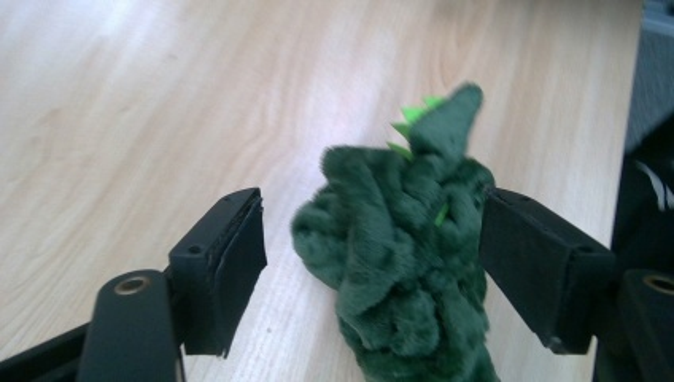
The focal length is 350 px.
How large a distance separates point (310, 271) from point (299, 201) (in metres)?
0.053

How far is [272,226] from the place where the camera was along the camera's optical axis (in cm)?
23.2

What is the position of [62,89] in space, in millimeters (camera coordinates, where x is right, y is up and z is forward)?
(-213, 79, 267)

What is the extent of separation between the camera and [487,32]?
10.71 inches

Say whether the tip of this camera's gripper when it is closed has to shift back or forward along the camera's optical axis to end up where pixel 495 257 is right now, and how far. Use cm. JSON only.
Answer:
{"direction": "back", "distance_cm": 1.9}

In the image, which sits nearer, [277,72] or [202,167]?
[202,167]

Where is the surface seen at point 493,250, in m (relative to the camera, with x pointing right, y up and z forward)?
(0.044, -0.017, 0.095)

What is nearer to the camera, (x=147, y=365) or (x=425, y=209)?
(x=147, y=365)

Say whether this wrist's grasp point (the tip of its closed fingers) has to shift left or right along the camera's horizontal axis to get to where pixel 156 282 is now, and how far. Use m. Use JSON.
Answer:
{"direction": "left", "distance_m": 0.045}

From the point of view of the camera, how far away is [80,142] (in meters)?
0.253

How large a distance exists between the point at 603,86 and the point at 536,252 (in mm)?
256

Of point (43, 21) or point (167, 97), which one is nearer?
point (167, 97)

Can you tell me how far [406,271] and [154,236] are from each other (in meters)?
0.172

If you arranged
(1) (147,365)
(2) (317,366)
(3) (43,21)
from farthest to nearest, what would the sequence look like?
1. (3) (43,21)
2. (2) (317,366)
3. (1) (147,365)

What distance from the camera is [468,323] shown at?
0.524ft

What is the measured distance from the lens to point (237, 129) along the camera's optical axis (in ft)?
0.829

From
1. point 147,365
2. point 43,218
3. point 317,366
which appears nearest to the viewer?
point 147,365

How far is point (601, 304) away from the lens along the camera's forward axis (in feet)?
0.219

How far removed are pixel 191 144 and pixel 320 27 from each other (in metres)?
0.137

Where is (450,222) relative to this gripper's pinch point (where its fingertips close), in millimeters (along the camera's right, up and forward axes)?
(45, -9, 53)

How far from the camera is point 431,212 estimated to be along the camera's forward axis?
16.3cm

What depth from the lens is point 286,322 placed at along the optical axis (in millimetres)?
215

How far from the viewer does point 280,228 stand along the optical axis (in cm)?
23.2

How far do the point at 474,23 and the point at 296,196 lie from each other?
0.200 meters

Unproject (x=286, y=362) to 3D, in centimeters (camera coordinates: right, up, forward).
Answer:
(-3.0, -10.4, 20.8)

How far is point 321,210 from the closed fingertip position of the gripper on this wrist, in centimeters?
8.4

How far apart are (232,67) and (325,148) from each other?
0.101 meters
